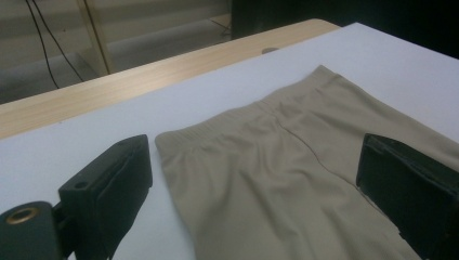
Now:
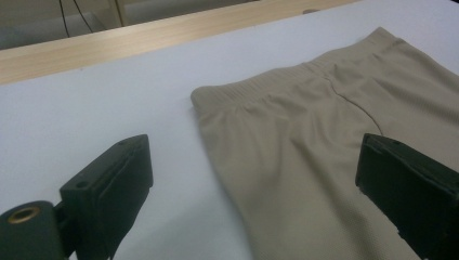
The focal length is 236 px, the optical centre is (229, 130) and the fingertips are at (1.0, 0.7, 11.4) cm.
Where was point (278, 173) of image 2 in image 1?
[226, 201]
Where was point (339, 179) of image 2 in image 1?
[275, 202]
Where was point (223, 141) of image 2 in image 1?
[181, 178]
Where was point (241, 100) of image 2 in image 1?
[198, 140]
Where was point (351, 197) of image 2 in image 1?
[285, 218]
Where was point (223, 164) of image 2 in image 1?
[180, 197]
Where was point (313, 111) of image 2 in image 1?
[260, 144]
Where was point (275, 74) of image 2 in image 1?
[229, 114]
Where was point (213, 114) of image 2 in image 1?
[173, 155]
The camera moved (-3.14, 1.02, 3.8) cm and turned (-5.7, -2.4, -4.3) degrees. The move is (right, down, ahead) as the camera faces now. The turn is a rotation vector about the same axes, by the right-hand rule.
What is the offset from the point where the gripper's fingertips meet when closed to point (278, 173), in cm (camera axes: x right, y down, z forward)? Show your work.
Match in image 1: (226, 201)
Lens distortion: small
Corrected for the turn = (226, 201) rotated by (5.7, 2.4, 4.3) degrees = (232, 176)
Disparity in x = 232 - 278 = -46 px
Pixels from centre = 232 - 229 = 3 px
Depth = (focal length · move right - pixels from centre · move ahead) / disparity = (236 · (-3.14) - 3 · 3.8) / (-46) = (-741.04 - 11.4) / (-46) = -752.44 / (-46) = 16.4 cm
Right of the camera = (x - centre x) · depth / focal length = (278 - 229) · 16.4 / 236 = 3.4 cm
Down from the camera = (y - centre y) · depth / focal length = (173 - 130) · 16.4 / 236 = 3.0 cm
Offset = (right, down, depth) - fingertips = (3.4, 3.0, 16.4) - (1.0, 0.7, 11.4) = (2.4, 2.3, 5.0) cm
Between the fingers? no
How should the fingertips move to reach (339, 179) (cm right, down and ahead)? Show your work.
Match in image 1: (275, 202)
Lens distortion: small
Corrected for the turn = (275, 202) rotated by (5.7, 2.4, 4.3) degrees = (279, 181)
Disparity in x = 279 - 339 = -60 px
Pixels from centre = 279 - 229 = 50 px
Depth = (focal length · move right - pixels from centre · move ahead) / disparity = (236 · (-3.14) - 50 · 3.8) / (-60) = (-741.04 - 190) / (-60) = -931.04 / (-60) = 15.5 cm
Right of the camera = (x - centre x) · depth / focal length = (339 - 229) · 15.5 / 236 = 7.2 cm
Down from the camera = (y - centre y) · depth / focal length = (179 - 130) · 15.5 / 236 = 3.2 cm
Offset = (right, down, depth) - fingertips = (7.2, 3.2, 15.5) - (1.0, 0.7, 11.4) = (6.2, 2.5, 4.1) cm
Between the fingers? no
